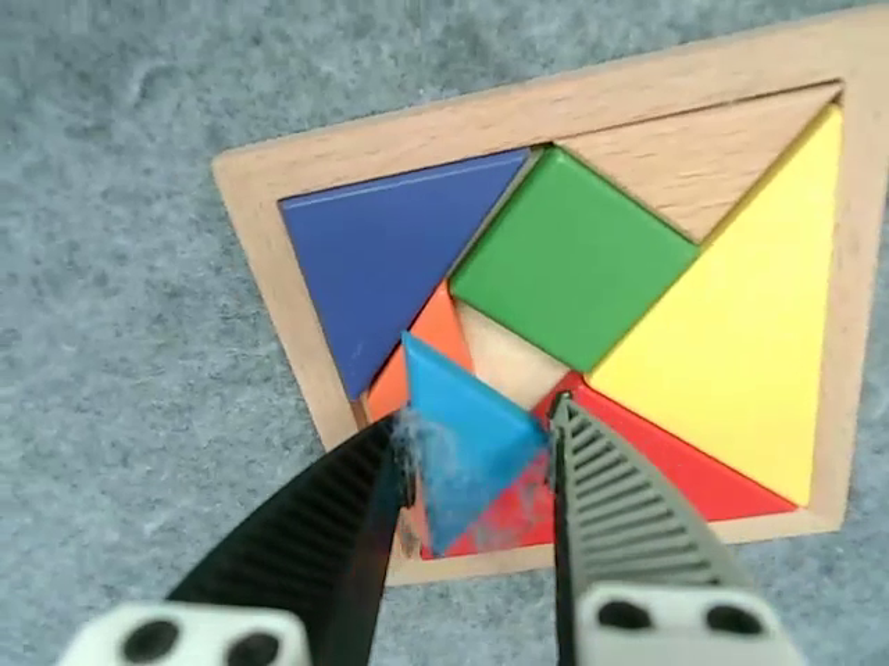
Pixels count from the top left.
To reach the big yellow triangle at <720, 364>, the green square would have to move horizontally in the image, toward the right.
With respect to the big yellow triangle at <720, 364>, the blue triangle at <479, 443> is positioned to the left in the frame.
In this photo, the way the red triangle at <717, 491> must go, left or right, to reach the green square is left.
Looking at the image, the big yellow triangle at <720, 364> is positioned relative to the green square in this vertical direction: down.
